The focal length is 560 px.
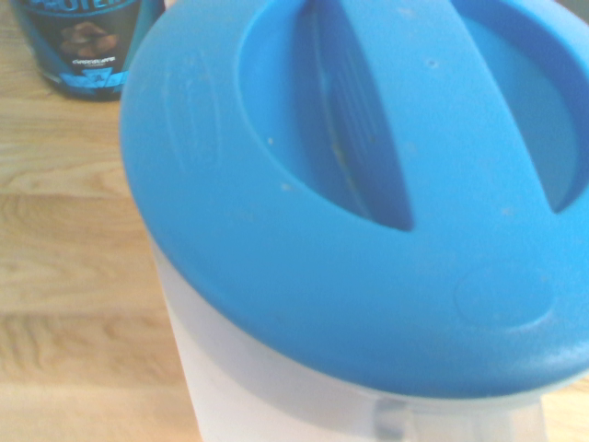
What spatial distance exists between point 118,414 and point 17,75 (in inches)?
12.26

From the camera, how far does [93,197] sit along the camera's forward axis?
43.5 centimetres

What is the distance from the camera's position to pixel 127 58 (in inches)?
17.75

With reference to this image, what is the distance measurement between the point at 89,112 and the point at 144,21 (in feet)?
0.312

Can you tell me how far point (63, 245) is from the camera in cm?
41.2

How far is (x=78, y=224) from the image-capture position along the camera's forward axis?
422 mm

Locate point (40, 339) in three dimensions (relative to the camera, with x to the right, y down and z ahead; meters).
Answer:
(-0.170, 0.082, 0.375)

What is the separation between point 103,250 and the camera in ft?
1.353

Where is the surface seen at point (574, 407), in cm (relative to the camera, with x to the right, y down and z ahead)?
(19.3, 13.3, 38.9)

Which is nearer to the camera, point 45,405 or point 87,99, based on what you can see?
point 45,405

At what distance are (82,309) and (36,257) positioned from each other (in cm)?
5.6

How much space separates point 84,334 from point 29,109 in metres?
0.212

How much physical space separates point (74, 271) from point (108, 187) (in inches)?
2.92

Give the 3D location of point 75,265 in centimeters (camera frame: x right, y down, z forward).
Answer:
(-15.9, 3.6, 40.4)

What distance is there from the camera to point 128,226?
42.4cm

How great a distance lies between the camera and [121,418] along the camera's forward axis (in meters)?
0.354

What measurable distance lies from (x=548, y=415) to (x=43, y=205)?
1.294ft

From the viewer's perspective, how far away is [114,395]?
1.182 ft

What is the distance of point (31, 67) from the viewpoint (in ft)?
1.633
